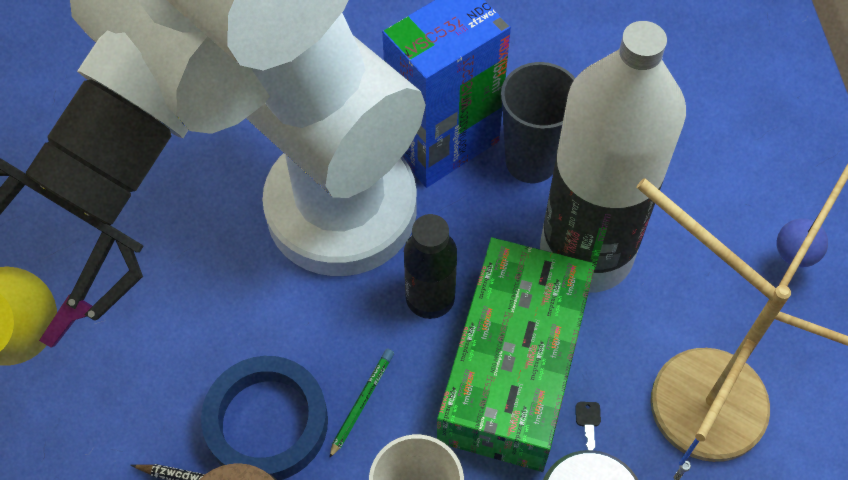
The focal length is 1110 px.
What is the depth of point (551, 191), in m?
0.93
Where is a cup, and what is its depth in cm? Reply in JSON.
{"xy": [535, 105], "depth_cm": 103.9}
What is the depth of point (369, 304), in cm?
100.3
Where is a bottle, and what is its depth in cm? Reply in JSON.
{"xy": [430, 267], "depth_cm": 91.3}
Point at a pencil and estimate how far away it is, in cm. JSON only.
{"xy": [361, 401], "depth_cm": 95.1}
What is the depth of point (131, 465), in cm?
92.7
